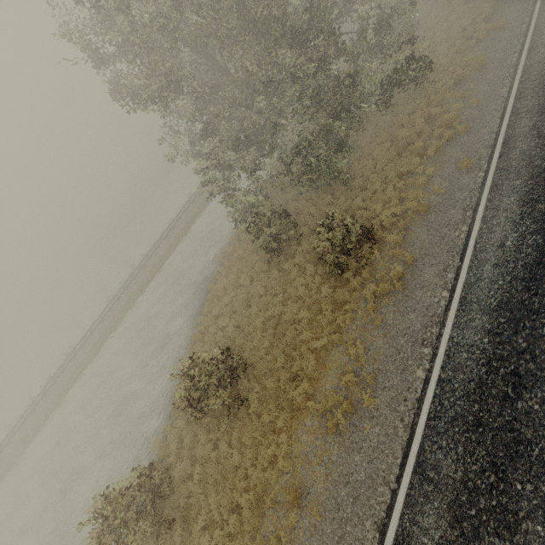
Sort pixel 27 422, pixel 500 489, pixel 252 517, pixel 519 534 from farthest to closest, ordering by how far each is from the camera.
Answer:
pixel 27 422, pixel 252 517, pixel 500 489, pixel 519 534

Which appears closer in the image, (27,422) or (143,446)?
(143,446)

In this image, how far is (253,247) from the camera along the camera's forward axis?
19359mm

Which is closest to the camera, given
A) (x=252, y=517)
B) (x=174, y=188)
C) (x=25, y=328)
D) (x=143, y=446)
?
(x=252, y=517)

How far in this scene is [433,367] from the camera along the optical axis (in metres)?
8.41

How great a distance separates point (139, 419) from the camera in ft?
55.3

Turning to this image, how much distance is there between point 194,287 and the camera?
22.4 m

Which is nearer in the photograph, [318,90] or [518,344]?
[518,344]

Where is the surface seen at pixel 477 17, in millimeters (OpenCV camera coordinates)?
(13681, -17037, 18203)

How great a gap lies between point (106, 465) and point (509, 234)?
23.2 meters

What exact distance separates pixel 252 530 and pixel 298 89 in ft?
57.9

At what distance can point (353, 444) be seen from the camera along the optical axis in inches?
340

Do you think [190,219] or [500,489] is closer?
[500,489]

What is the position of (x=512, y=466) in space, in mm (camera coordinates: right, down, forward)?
(5474, 4424, 6223)

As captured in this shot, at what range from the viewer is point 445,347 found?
334 inches

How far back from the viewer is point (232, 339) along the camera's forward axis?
1511 cm

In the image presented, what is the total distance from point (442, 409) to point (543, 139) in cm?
1091

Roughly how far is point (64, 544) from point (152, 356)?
10.3m

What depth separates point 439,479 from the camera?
22.5 ft

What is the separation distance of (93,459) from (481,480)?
830 inches

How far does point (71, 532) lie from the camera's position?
14.9 m

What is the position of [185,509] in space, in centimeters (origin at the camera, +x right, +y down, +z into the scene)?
(-357, 971, 1116)
